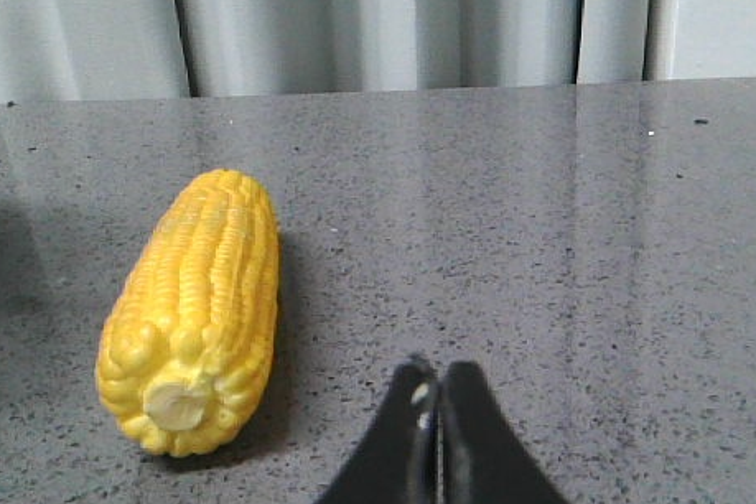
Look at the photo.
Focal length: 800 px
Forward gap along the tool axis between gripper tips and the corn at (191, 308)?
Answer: about 11.0 cm
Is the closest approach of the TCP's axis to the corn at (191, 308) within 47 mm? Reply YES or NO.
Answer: NO
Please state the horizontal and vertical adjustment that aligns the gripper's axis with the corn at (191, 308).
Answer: 7.0 cm left, 4.0 cm down
